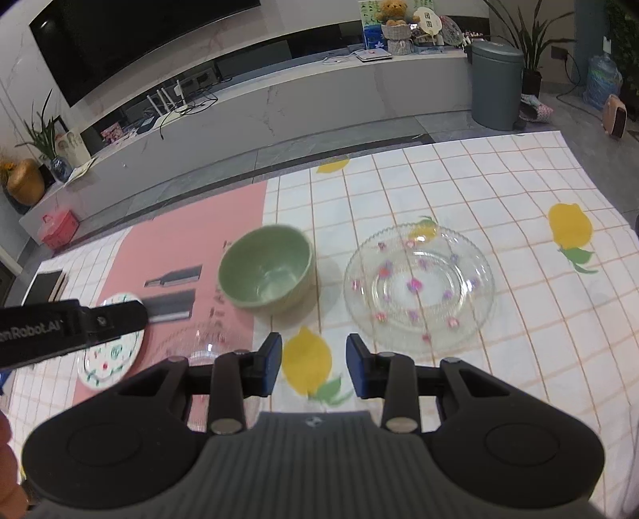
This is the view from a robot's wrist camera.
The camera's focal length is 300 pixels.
closer to camera (the spot at column 354, row 46 vs the spot at column 88, row 211): The spot at column 354, row 46
closer to camera (the spot at column 468, row 343 vs the spot at column 133, row 160): The spot at column 468, row 343
closer to camera (the spot at column 253, row 365 vs the spot at column 256, row 174): The spot at column 253, row 365
measured distance the spot at column 354, row 46 to the spot at column 88, row 211: 1.8 m
d(the spot at column 256, row 174, the spot at column 133, row 160): 0.7 m
the spot at column 253, row 365 / the spot at column 468, row 343 distance: 0.2 m
